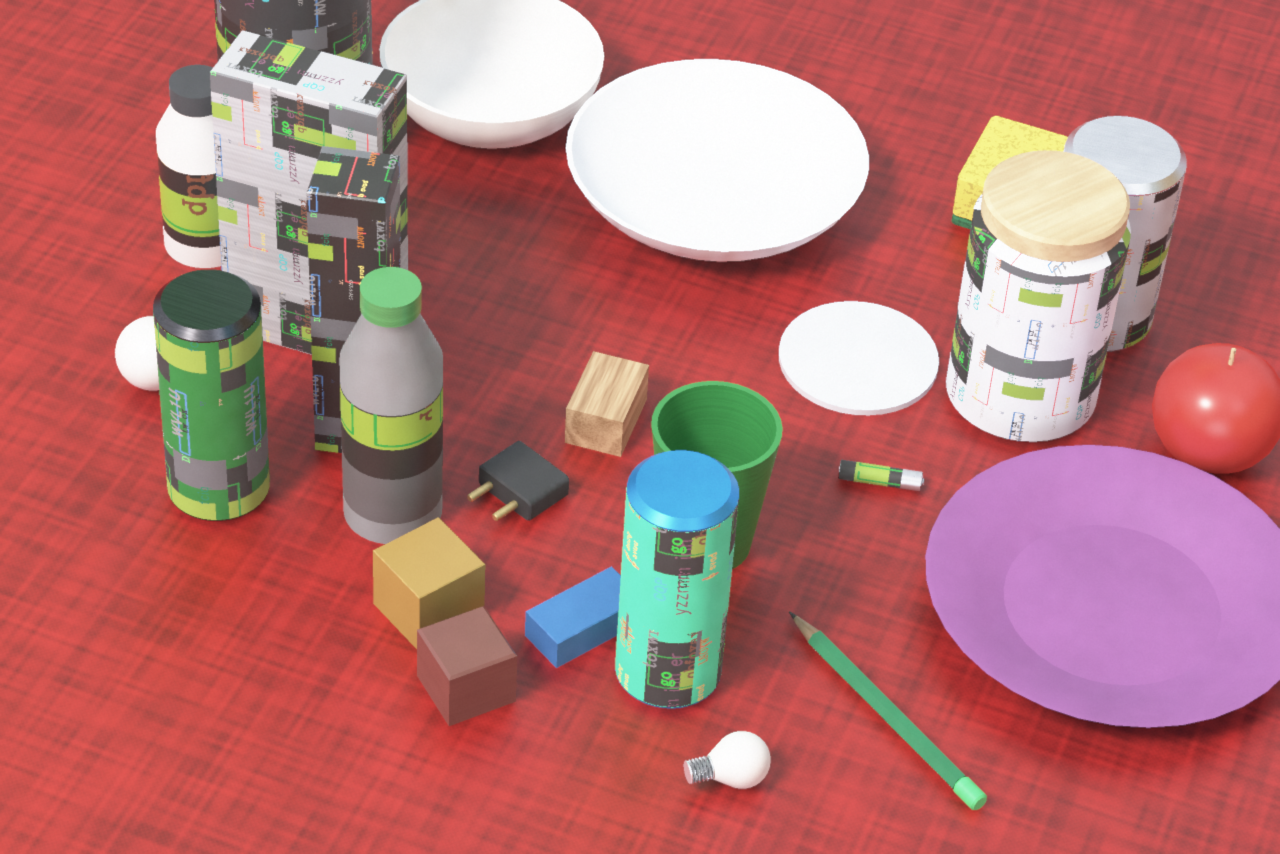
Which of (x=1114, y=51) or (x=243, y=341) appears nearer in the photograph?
(x=243, y=341)

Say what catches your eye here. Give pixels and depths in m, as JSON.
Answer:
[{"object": "coaster", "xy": [858, 358], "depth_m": 1.718}, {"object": "pencil", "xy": [893, 715], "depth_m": 1.526}]

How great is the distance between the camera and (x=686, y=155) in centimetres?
183.8

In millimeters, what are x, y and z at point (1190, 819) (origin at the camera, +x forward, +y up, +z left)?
(1500, -189, -266)

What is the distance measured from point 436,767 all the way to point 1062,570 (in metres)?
0.347

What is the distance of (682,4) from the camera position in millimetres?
1953

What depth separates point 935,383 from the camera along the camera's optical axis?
1713 mm

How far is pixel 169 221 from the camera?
1739mm

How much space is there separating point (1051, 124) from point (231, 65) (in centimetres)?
54.2

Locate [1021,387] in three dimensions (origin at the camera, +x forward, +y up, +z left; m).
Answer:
(1.648, 0.021, -0.202)

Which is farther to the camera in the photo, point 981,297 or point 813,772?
point 981,297

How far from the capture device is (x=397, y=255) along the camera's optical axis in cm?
158.8

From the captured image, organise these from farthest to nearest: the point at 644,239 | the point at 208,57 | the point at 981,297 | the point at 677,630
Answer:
1. the point at 208,57
2. the point at 644,239
3. the point at 981,297
4. the point at 677,630

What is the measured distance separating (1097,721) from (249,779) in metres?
0.411

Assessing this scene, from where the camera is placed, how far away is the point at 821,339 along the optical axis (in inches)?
68.04

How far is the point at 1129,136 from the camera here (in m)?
1.682

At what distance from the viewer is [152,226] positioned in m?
1.776

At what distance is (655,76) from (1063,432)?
0.347 meters
